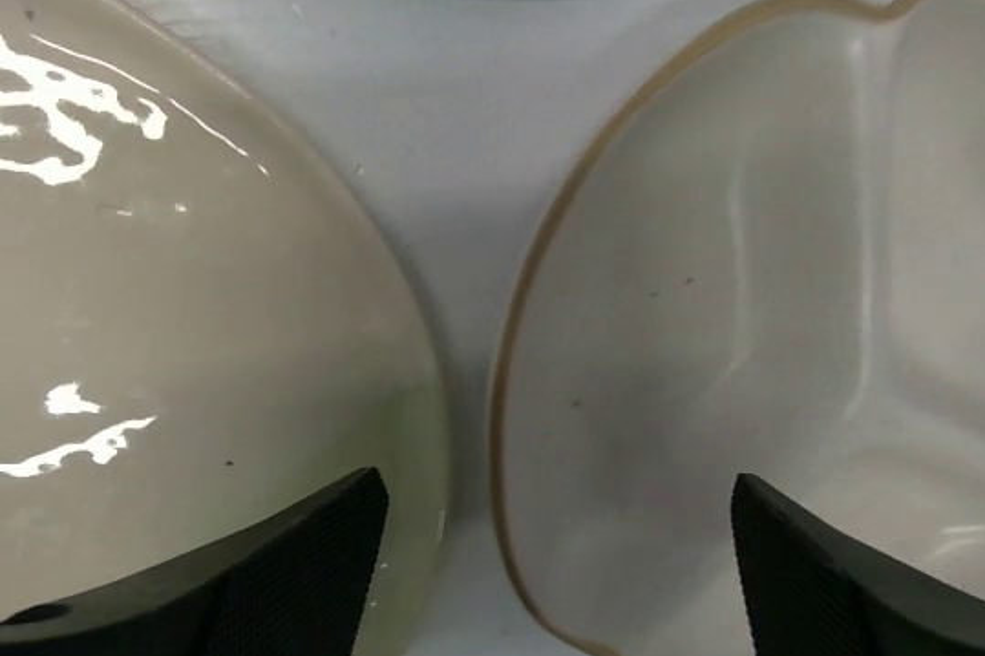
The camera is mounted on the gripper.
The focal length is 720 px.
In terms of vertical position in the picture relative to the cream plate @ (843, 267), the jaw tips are further down.
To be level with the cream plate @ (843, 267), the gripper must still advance 3 in.
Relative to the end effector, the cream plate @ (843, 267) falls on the right.
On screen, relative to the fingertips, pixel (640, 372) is higher.
